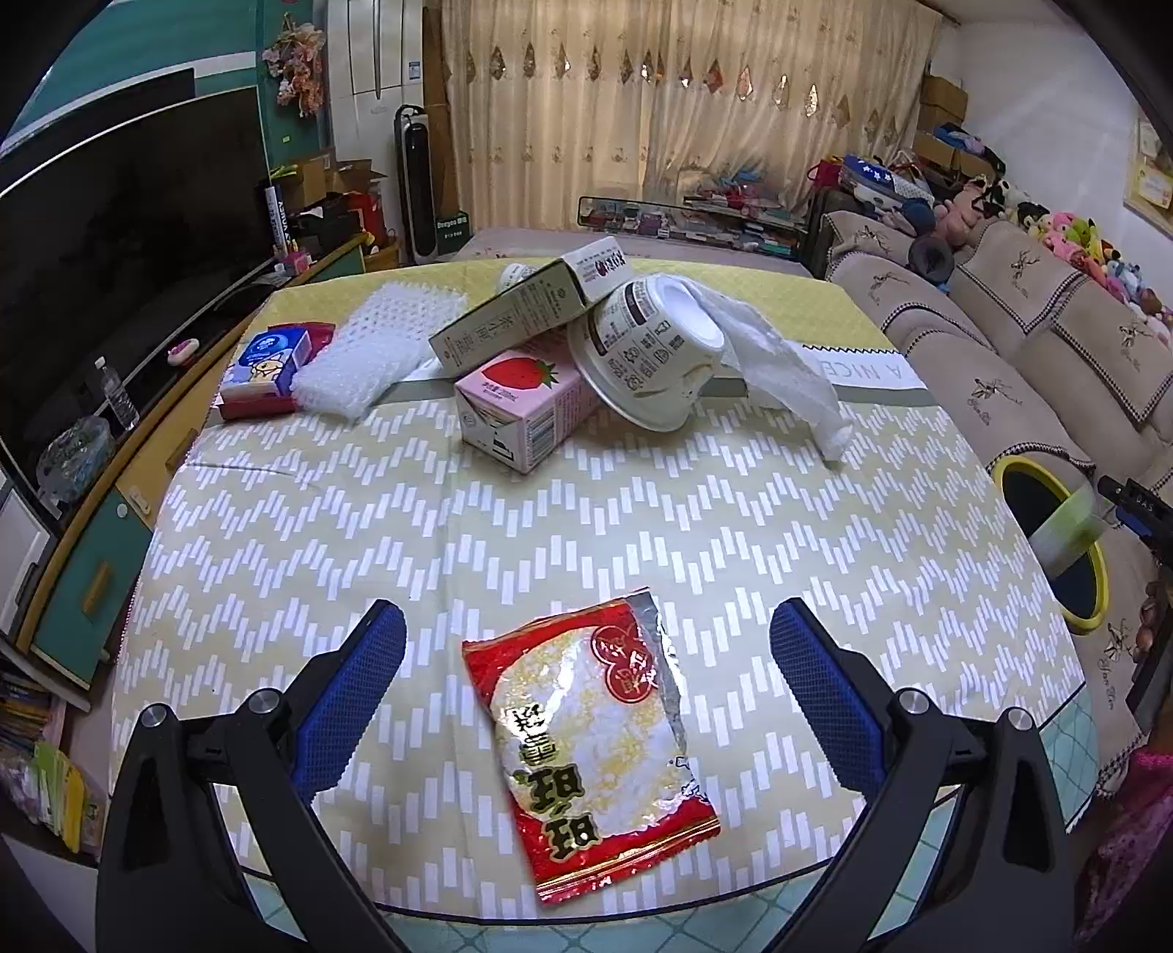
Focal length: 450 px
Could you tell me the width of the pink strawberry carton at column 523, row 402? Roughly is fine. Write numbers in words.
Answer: seventy-seven millimetres
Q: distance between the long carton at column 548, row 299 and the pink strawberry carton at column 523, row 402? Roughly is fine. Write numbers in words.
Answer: fifty-nine millimetres
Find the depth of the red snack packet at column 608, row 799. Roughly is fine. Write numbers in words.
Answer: one hundred thirty-four millimetres
